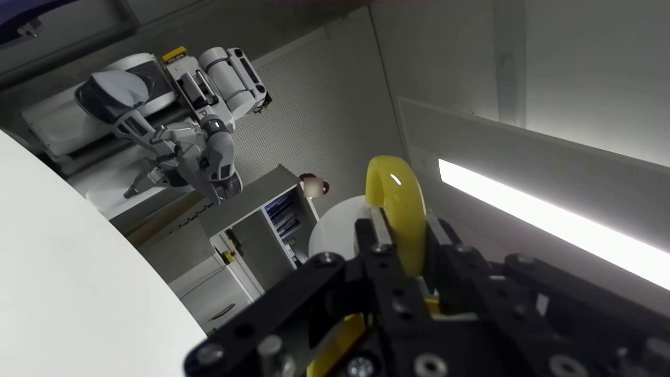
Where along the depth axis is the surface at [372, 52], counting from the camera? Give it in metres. 3.03 m.
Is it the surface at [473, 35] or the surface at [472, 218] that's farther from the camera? The surface at [472, 218].
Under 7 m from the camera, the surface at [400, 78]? Yes.
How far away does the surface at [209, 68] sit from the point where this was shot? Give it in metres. 1.77 m.
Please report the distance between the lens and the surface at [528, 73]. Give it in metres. 2.06 m.
